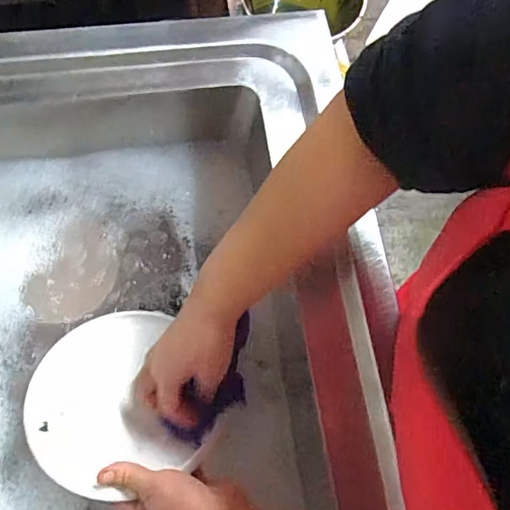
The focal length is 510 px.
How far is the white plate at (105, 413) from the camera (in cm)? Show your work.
Opposite edges: (68, 332), (125, 502)
Actual span ≈ 18.2 cm
Span in the image = sqrt((125 - 68)^2 + (502 - 332)^2) = 179 px
Depth = focal length * actual span / span in the image = 510 * 18.2 / 179 = 51.9 cm
